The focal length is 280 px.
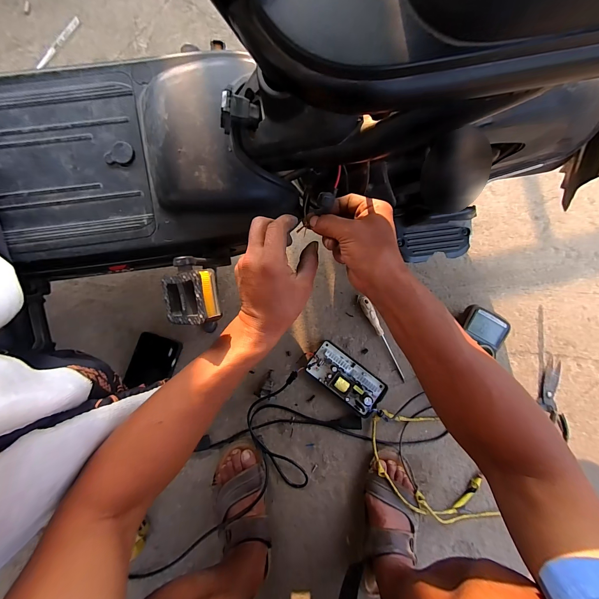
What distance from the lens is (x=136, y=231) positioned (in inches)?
14.44

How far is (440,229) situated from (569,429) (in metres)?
0.527

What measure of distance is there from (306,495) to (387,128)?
646 mm

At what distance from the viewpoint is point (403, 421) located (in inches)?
23.67

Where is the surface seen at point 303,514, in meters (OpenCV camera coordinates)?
(0.008, 0.439, 0.575)

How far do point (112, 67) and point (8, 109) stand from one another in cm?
14.2

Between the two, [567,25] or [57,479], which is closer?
[567,25]

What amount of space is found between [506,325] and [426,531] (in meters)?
0.452

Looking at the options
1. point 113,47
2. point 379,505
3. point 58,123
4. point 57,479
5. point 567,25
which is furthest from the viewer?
point 113,47

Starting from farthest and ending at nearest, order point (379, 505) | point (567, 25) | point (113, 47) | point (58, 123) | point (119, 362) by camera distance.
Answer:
point (113, 47)
point (119, 362)
point (379, 505)
point (58, 123)
point (567, 25)

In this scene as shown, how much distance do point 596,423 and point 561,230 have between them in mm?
432

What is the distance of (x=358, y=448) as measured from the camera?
1.979 ft

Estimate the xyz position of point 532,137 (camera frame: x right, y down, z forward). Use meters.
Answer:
(0.277, -0.193, 0.335)

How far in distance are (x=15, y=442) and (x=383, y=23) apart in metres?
0.368

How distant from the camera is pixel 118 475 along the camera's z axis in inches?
10.33

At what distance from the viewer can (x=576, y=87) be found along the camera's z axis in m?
0.282

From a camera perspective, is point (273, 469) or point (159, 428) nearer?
point (159, 428)

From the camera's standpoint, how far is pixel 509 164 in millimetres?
383

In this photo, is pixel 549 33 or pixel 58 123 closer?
pixel 549 33

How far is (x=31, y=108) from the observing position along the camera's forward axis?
35.4 cm

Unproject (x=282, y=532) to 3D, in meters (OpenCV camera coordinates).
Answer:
(-0.034, 0.473, 0.571)

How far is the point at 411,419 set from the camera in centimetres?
60.5

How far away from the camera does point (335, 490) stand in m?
0.584
